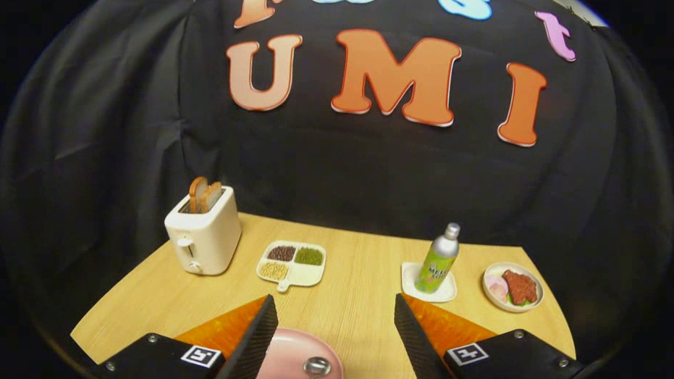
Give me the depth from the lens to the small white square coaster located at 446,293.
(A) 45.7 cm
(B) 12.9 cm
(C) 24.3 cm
A
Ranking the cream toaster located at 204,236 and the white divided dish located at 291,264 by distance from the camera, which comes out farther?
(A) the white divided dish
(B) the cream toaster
A
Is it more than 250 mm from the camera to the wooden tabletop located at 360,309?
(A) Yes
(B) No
A
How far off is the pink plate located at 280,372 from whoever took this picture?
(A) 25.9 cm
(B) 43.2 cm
A
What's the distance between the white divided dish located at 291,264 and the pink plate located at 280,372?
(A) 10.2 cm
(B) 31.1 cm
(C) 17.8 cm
B
